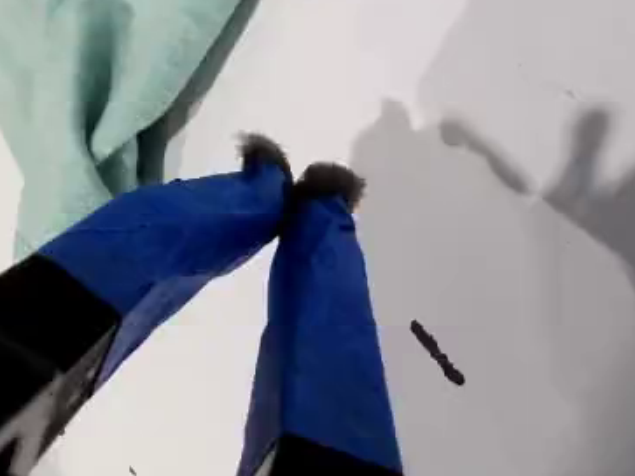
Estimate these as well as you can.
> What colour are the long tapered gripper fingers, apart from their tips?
Blue
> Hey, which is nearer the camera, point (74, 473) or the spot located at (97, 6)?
spot located at (97, 6)
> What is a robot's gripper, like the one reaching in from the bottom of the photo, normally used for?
Grasping and holding objects
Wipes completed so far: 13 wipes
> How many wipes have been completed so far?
So far, 13 wipes have been completed.
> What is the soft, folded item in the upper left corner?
A piece of cloth
